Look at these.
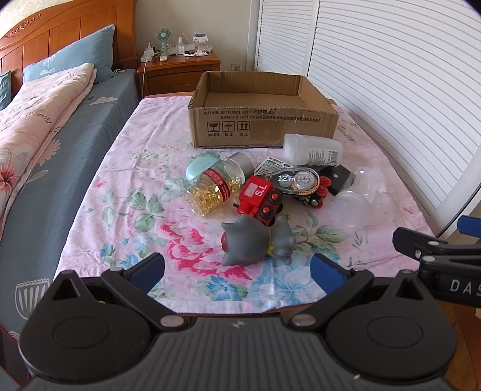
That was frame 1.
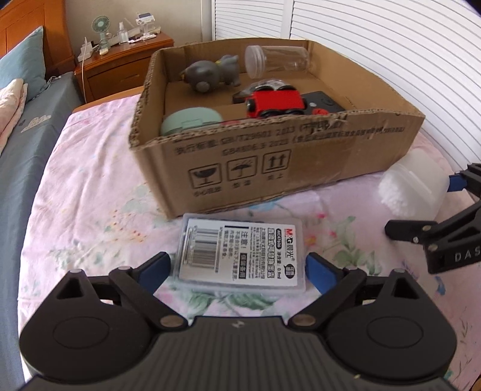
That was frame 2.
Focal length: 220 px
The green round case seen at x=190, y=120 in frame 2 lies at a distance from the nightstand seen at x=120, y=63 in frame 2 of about 91 centimetres.
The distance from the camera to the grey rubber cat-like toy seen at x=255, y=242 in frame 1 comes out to 21 centimetres.
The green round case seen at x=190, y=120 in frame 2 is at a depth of 19 centimetres.
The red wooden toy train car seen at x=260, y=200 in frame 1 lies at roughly 26 centimetres from the camera.
